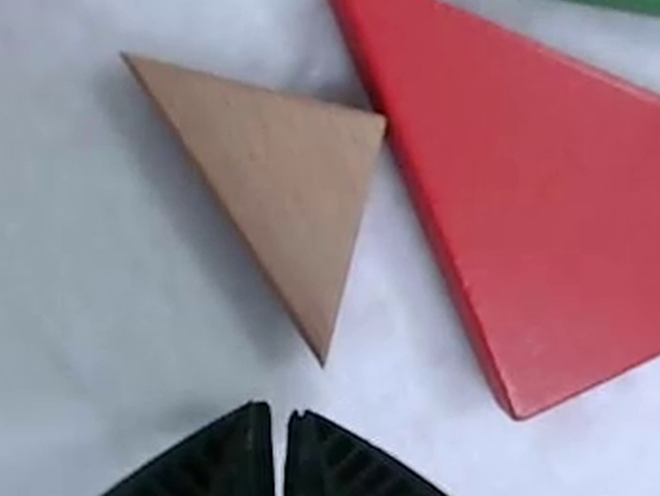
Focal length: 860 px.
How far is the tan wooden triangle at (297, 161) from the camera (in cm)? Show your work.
True size ≈ 2.3 cm
Edge pixels: (223, 210), (373, 113)
Size in the image = sqrt((373 - 223)^2 + (210 - 113)^2) = 179 px
Depth = focal length * true size / size in the image = 860 * 2.3 / 179 = 11.1 cm
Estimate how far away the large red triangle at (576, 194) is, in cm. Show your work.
True size ≈ 4.6 cm
Edge pixels: (492, 389), (625, 82)
Size in the image = sqrt((625 - 492)^2 + (389 - 82)^2) = 335 px
Depth = focal length * true size / size in the image = 860 * 4.6 / 335 = 11.8 cm
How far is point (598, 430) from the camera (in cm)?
13.9
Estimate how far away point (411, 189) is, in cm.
12.4
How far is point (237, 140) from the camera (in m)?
0.11
